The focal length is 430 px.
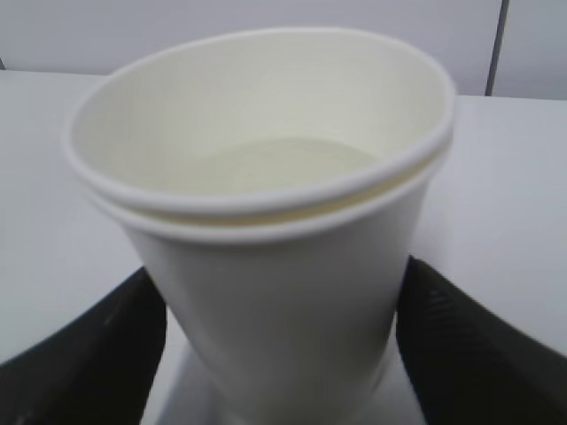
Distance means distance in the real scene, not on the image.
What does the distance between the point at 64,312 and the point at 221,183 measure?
0.089 metres

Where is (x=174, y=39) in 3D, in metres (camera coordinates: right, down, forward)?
(-0.083, -0.117, 0.325)

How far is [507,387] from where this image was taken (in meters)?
0.068

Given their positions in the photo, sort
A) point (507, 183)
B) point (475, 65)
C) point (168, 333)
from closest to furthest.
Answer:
point (168, 333), point (507, 183), point (475, 65)

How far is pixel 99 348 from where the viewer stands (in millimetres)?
80

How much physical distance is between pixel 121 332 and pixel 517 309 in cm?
12.1

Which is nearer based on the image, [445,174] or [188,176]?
[188,176]

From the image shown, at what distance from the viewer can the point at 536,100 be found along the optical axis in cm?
25.0

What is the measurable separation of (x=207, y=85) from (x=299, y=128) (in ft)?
0.093

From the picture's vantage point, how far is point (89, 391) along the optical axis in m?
0.075

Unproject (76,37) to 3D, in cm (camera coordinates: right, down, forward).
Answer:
(-16.7, -12.7, 35.2)

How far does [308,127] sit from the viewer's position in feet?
0.408

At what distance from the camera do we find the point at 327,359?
96 millimetres

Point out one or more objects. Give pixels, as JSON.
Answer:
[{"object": "cup", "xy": [266, 266]}]

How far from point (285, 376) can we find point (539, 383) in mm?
51

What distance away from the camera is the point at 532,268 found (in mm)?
155

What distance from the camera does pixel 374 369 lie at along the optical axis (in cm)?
12.0

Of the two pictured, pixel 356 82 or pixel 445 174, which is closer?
pixel 356 82
